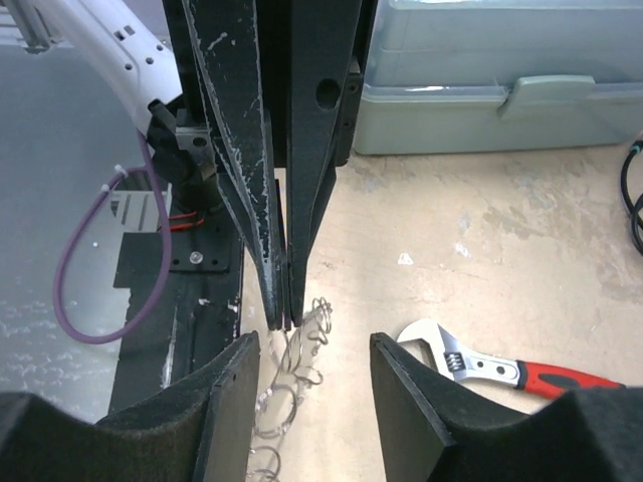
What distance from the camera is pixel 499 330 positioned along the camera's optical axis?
459mm

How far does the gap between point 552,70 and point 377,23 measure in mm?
204

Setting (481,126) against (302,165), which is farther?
(481,126)

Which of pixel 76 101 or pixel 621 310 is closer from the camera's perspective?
pixel 621 310

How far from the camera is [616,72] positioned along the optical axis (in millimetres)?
490

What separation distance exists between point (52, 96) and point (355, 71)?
1.835 feet

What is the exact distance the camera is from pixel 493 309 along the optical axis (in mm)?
471

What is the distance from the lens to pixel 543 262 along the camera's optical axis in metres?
0.51

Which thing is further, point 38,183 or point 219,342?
point 38,183

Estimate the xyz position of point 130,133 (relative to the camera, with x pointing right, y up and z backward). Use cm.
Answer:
(-24.1, 13.6, -54.7)

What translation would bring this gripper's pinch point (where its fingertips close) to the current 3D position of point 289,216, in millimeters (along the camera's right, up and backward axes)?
(-9, 37, -3)

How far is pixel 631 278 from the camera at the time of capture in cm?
50.6

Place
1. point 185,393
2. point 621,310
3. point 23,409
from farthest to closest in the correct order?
point 621,310 → point 185,393 → point 23,409

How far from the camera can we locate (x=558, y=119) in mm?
531

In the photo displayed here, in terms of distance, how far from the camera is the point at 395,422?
0.276ft

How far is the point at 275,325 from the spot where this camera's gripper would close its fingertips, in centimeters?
1.7

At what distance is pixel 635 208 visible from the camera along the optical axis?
1.784 feet

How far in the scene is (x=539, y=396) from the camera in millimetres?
426

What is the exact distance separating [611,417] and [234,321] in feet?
1.41

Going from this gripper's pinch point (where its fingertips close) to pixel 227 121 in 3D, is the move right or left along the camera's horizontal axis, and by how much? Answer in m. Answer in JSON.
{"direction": "left", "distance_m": 0.027}

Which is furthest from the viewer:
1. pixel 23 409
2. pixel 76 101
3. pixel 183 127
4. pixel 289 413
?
pixel 76 101

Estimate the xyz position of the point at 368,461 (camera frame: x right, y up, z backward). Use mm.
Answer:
(42, -197, -386)

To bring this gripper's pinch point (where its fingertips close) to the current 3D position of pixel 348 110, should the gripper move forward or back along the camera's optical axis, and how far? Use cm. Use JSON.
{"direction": "forward", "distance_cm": 2.7}

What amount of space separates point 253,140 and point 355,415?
1.095 feet

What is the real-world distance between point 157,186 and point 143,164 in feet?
0.25

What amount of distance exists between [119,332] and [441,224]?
0.37m

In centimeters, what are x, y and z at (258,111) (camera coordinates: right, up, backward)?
(-2.0, 4.0, -13.7)
